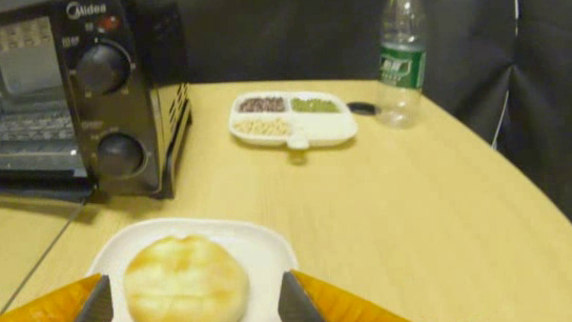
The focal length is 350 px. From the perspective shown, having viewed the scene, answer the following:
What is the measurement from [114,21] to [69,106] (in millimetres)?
84

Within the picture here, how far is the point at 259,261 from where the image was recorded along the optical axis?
0.239 meters

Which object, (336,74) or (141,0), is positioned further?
(336,74)

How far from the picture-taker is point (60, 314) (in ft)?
0.302

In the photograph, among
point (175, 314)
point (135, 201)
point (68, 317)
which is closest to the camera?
point (68, 317)

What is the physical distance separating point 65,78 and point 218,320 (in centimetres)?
20.9

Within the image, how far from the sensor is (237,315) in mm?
173

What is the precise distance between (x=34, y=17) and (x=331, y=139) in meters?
0.330

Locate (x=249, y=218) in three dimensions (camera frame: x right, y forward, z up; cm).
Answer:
(-3.0, 28.4, -5.5)

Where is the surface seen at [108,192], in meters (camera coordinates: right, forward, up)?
(-0.151, 0.262, -0.032)

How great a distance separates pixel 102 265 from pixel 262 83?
471 millimetres

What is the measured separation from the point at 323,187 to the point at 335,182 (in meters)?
0.017

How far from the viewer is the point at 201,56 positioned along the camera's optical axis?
628mm

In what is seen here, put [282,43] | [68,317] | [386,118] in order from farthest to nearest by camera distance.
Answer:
[282,43] → [386,118] → [68,317]

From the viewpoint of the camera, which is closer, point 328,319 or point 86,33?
point 328,319

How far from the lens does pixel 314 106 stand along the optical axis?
47.1 cm

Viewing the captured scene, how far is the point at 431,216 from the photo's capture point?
0.961 ft

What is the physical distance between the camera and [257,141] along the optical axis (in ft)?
1.297

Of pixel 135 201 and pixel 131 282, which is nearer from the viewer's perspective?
pixel 131 282

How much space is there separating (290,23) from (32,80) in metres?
0.495

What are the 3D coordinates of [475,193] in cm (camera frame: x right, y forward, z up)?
(21.1, 32.4, -4.0)

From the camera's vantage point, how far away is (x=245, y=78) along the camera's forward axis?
66.7cm

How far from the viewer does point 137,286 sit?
0.523 feet
